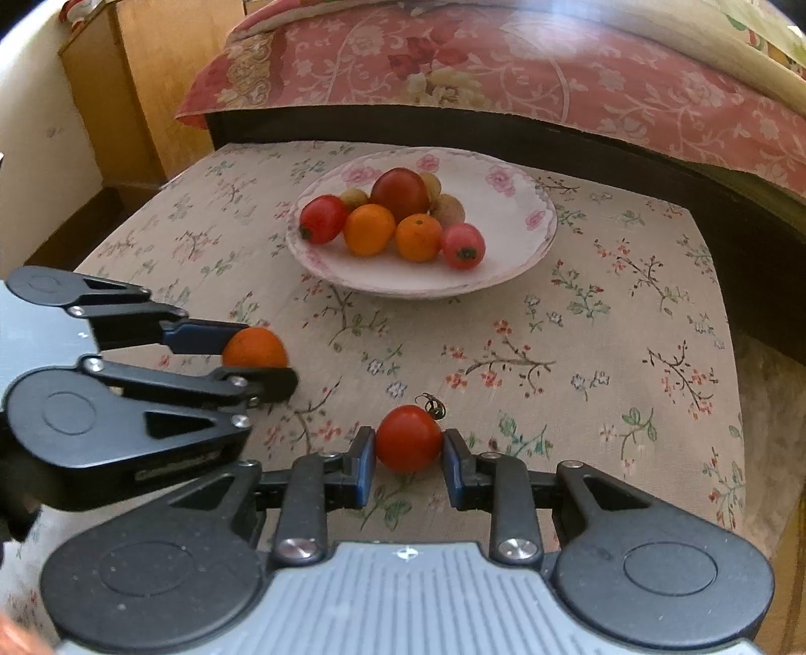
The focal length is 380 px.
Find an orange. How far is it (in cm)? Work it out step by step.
Position in the image: (371, 223)
Endpoints: (353, 254), (382, 206)
Apparent span = sqrt((382 - 353)**2 + (254 - 206)**2) = 56 px
Actual span ~ 3.6 cm
Depth = focal length * actual span / apparent span = 380 * 3.6 / 56 = 24.4 cm
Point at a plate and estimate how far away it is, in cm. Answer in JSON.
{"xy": [505, 203], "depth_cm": 26.4}
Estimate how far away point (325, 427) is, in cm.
18.3
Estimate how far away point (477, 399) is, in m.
0.186
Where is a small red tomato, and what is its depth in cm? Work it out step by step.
Position in the image: (407, 437)
Endpoints: (384, 463), (431, 416)
Apparent span = sqrt((431 - 384)**2 + (463 - 416)**2) = 66 px
Actual span ~ 2.5 cm
Depth = focal length * actual span / apparent span = 380 * 2.5 / 66 = 14.4 cm
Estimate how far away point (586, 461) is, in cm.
15.9
